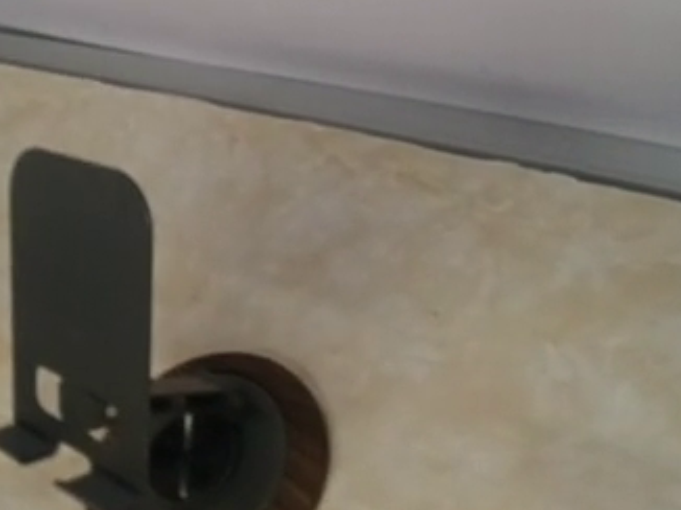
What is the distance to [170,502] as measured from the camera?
0.36 meters

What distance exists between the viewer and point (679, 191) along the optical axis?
0.38 metres

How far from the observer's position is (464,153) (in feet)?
1.39

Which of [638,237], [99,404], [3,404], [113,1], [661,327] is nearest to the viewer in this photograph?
[99,404]

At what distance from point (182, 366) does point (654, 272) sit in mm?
178

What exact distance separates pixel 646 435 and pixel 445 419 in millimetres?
67

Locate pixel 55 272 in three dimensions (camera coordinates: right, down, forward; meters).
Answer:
(-0.085, 0.006, 0.312)

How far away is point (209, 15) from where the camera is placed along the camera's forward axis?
50.0cm

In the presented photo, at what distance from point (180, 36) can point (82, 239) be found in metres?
0.26

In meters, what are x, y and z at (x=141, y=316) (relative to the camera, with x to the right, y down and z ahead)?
(-0.055, 0.017, 0.289)

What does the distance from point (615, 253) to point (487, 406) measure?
0.231ft

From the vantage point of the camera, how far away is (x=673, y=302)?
34.9cm

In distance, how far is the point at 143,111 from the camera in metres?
0.51

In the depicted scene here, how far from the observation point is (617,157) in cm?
39.7

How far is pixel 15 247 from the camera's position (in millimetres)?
324

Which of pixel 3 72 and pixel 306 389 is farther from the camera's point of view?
pixel 3 72

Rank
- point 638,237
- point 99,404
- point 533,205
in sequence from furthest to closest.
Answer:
point 533,205 > point 638,237 > point 99,404

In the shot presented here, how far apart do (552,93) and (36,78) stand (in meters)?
0.30

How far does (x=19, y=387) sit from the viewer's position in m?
0.34

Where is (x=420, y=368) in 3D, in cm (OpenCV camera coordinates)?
(2.8, 3.9, 37.0)

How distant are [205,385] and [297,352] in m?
0.04

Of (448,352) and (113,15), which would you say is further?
(113,15)

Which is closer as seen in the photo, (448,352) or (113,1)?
(448,352)
